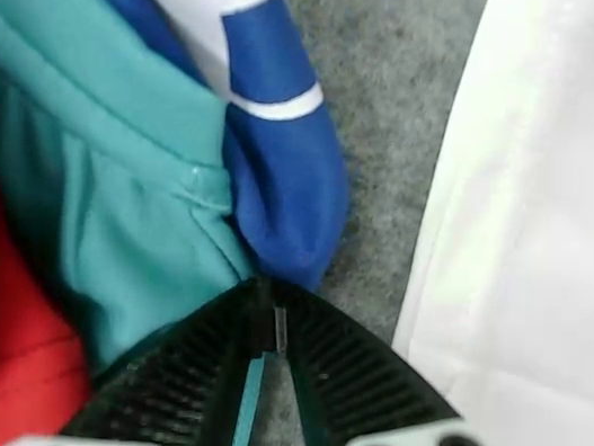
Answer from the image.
distance from camera to the spot at (219,276)? Roughly is fine.
105 mm

Is the spot at (15,23) nearer to the camera than the spot at (186,240), or the other way round?
The spot at (15,23)

Which is at a greater distance from the camera, the spot at (82,78) or the spot at (590,210)?
The spot at (590,210)

Between the spot at (442,184) and the spot at (149,28), which is at greater depth?
The spot at (442,184)

